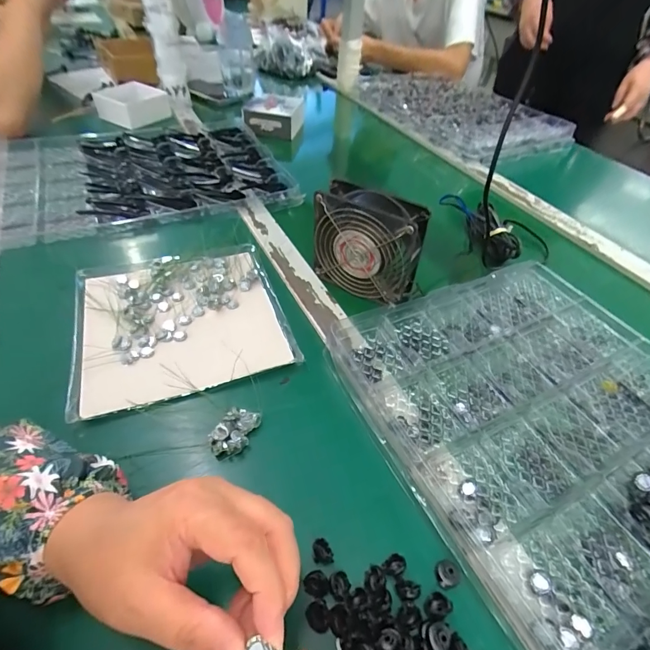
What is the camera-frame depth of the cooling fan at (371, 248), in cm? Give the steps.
Opposite edges: (313, 229), (420, 256)
Actual size across the line of sight ≈ 12.5 cm
Size in pixels = √((420 − 313)² + (256 − 229)²) = 110 px
Focal length ≈ 390 px
Depth = focal length × actual size / size in pixels = 390 × 12.5 / 110 = 44.3 cm
